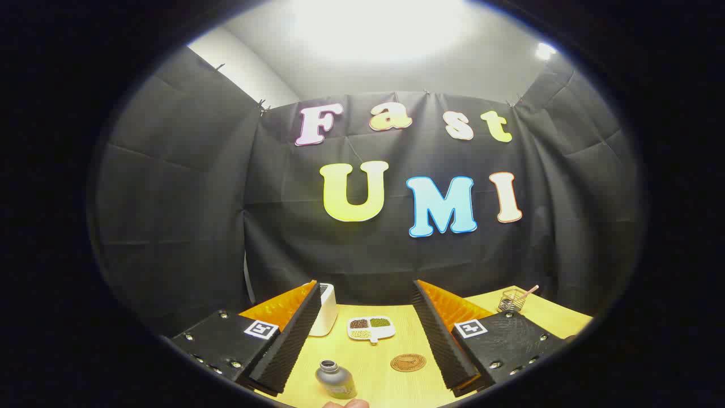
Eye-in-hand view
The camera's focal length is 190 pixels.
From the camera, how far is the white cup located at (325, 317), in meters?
0.464 m
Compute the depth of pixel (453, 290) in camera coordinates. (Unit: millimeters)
750 mm
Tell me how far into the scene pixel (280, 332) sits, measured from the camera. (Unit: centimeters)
7.0 cm
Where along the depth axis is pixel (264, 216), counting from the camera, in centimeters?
82.7 cm
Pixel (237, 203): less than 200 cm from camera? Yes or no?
yes
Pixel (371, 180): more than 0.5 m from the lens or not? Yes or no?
yes
